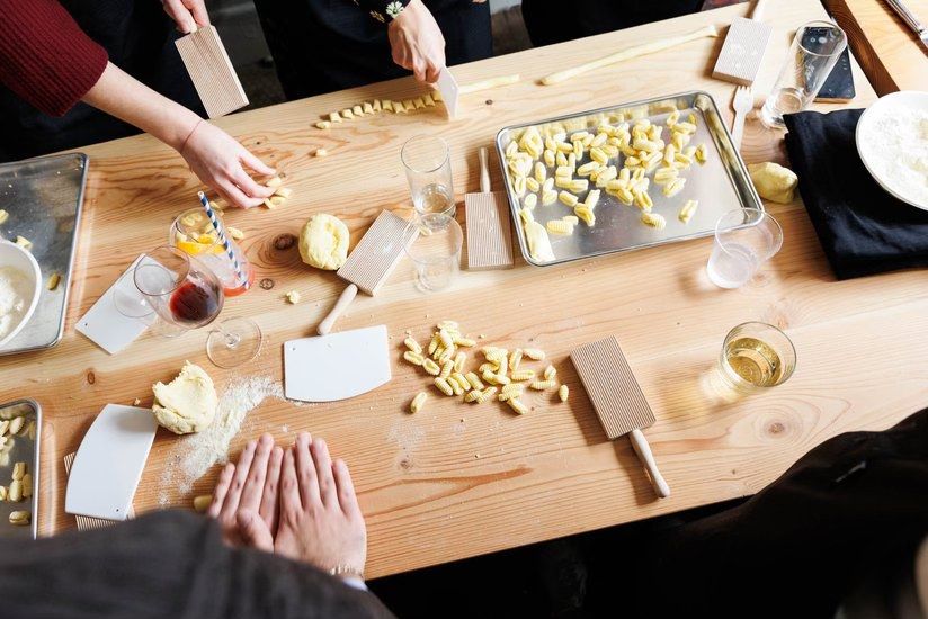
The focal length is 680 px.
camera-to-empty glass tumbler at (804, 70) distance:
0.907m
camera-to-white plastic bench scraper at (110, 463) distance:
0.762m
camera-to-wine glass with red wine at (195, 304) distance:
0.795m
